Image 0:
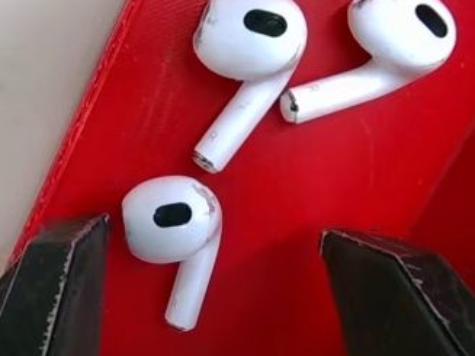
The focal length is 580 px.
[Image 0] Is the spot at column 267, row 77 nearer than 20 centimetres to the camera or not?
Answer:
Yep
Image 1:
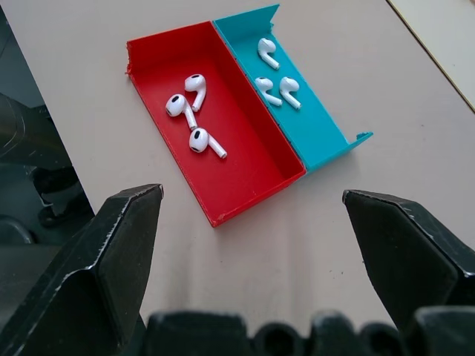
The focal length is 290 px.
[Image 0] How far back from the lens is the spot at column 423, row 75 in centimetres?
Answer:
10.2 centimetres
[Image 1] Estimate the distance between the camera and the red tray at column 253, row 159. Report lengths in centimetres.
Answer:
23.2 centimetres
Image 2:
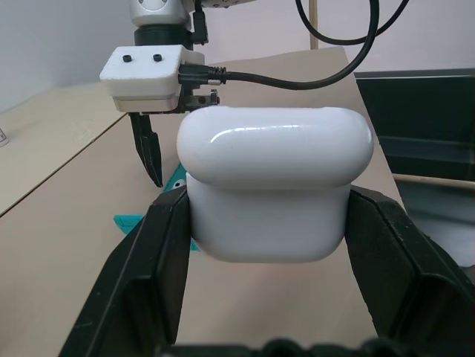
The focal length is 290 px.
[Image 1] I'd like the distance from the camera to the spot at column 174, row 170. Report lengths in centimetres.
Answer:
21.9 centimetres
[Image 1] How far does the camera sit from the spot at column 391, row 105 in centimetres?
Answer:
29.2 centimetres
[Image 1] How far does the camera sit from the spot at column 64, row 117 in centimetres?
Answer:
21.5 centimetres
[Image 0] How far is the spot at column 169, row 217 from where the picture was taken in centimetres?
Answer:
9.0 centimetres
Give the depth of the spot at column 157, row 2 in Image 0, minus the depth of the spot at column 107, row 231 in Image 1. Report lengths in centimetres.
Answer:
3.2 centimetres
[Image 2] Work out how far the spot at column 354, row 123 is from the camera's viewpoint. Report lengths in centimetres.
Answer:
7.2 centimetres
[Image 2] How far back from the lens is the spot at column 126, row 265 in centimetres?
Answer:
6.2 centimetres
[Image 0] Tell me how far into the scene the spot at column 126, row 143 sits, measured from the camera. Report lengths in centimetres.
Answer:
9.9 centimetres
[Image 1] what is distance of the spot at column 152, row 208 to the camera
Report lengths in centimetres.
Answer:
9.0 centimetres
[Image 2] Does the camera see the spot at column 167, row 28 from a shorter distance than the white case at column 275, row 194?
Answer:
Nope
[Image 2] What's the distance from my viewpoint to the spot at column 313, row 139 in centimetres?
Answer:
7.0 centimetres
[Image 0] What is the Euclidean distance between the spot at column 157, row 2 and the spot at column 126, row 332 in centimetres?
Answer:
5.9 centimetres
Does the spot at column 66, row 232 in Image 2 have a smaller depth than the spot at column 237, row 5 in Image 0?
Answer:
Nope
